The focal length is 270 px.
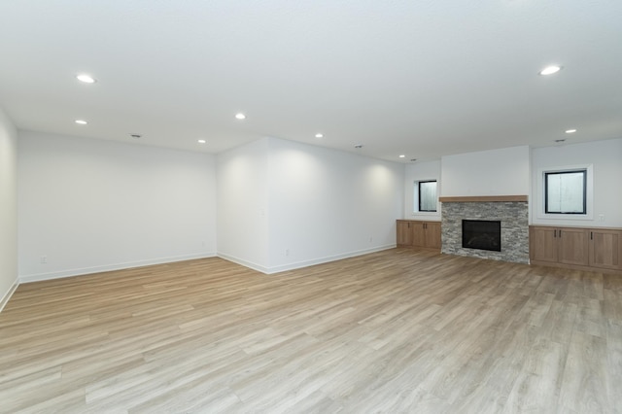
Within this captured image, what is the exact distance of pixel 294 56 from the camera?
94.9 inches

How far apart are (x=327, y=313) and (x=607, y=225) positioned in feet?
20.8

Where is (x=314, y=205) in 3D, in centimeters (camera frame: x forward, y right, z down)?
(607, 8, -3)

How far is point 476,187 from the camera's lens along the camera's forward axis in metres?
6.83

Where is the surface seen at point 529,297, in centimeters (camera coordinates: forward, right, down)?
(390, 311, 130)

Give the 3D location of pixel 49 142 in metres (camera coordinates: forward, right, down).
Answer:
(4.99, -4.78, -1.18)

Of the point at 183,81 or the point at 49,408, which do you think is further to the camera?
the point at 183,81

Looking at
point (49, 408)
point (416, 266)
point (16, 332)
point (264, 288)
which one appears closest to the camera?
point (49, 408)

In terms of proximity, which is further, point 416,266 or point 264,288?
point 416,266

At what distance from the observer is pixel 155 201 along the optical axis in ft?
20.2

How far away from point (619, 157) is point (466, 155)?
2691 mm

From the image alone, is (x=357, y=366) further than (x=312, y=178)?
No

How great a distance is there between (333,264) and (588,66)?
15.9ft

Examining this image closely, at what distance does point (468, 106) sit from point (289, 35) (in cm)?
275

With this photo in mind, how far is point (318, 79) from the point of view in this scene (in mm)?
2838

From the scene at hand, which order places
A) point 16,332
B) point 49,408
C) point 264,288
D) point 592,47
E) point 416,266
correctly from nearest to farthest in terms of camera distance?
1. point 49,408
2. point 592,47
3. point 16,332
4. point 264,288
5. point 416,266

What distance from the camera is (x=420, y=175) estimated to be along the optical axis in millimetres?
8570

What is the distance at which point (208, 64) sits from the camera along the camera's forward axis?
8.32ft

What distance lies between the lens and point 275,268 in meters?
5.38

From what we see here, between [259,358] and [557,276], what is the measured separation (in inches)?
224

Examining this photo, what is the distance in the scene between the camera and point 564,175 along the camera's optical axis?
622 centimetres

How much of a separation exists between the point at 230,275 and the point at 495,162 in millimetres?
6540

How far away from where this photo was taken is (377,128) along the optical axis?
4.74 metres
